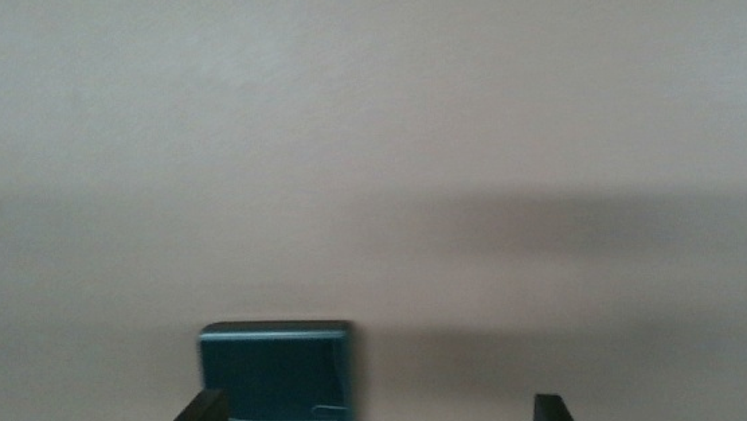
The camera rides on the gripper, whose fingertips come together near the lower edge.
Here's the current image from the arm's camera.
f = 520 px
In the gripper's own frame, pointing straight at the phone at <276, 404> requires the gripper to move down.
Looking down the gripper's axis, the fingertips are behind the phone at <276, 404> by 85 millimetres.
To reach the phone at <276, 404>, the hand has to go left.
